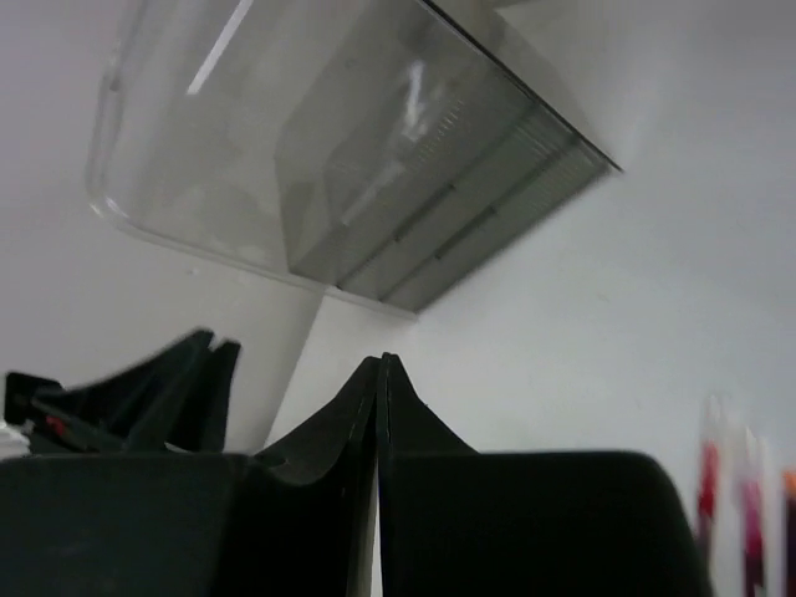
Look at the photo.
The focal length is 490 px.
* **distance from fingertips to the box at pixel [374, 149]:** 22 cm.
